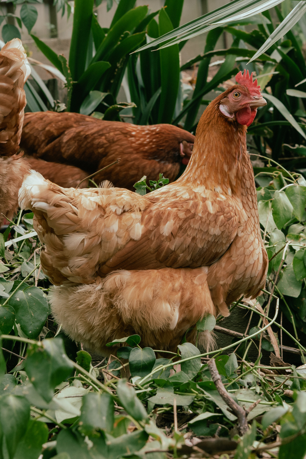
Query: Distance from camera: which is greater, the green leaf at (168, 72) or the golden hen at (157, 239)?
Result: green leaf
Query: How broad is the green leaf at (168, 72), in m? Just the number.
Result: 0.043
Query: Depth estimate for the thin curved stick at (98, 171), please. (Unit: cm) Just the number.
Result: 96.2
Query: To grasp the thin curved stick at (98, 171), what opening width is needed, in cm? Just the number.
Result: 0.3
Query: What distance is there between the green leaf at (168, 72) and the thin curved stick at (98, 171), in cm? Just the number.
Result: 49.3
